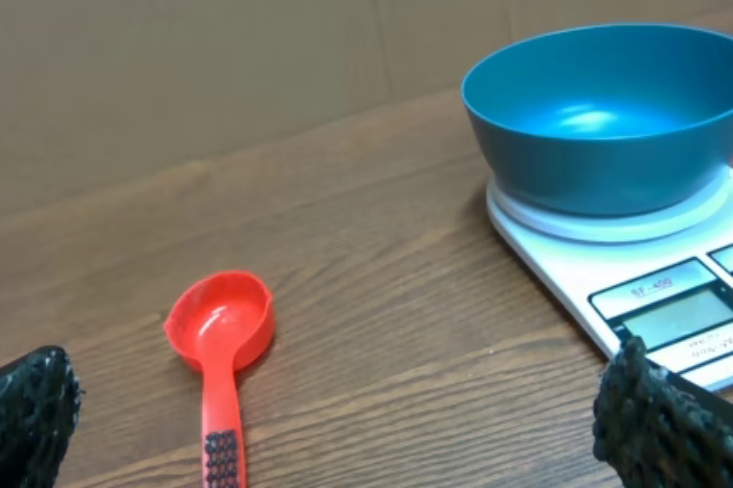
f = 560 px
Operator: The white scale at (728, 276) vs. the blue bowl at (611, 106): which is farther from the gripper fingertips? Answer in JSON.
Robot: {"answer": "blue bowl"}
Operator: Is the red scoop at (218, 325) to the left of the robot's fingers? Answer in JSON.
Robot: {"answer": true}
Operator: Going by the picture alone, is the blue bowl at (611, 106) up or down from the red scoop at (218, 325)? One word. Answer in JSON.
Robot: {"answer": "up"}
